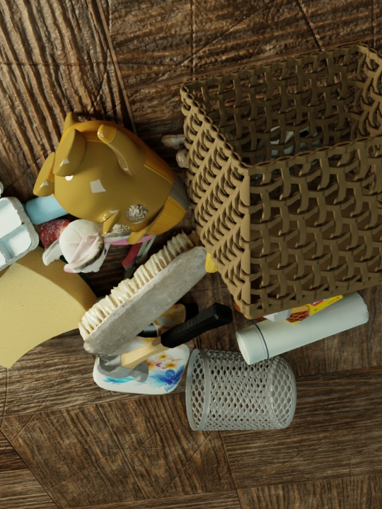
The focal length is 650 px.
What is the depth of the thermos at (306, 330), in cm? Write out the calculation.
Edges: (239, 350), (366, 304)
True span across the view ≈ 24.1 cm
Span in the image = √((366 − 239)² + (350 − 304)²) = 135 px
Distance from the camera = focal length × true span ÷ span in the image = 650 × 24.1 ÷ 135 = 116.0 cm
